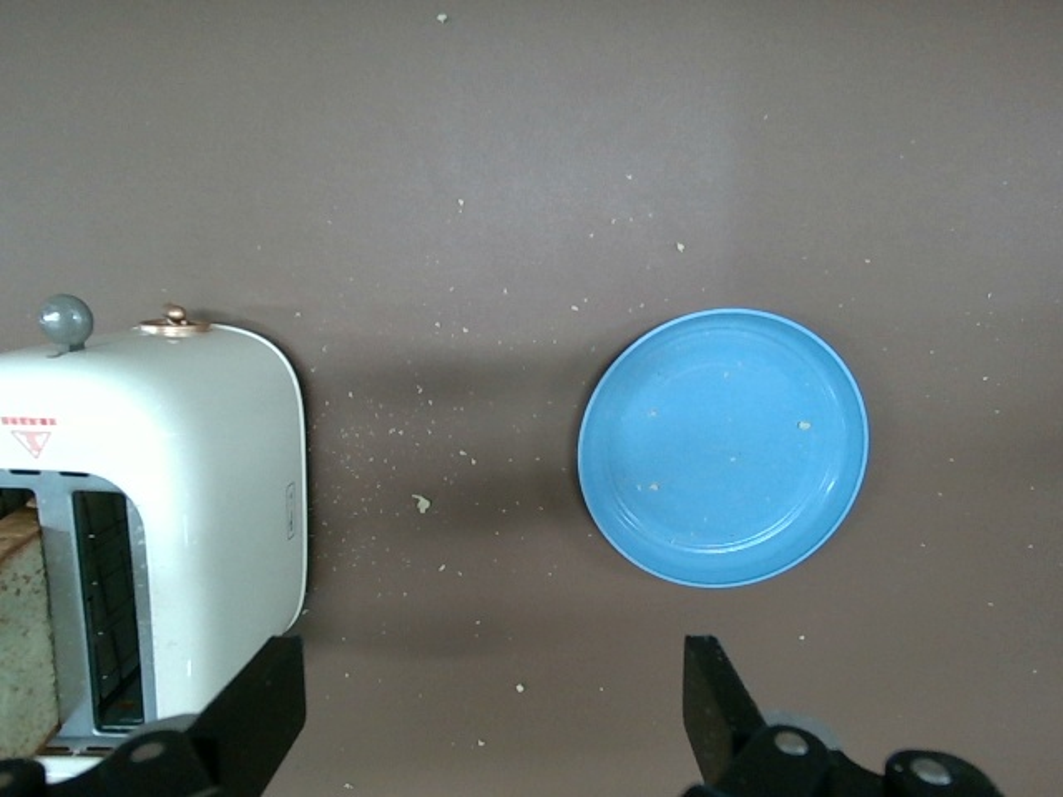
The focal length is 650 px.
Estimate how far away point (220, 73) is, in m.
0.40
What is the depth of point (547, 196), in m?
0.42
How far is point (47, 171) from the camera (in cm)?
41.3
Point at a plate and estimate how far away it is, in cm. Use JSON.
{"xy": [724, 427], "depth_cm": 45.3}
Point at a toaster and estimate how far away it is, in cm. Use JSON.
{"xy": [153, 439], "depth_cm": 29.1}
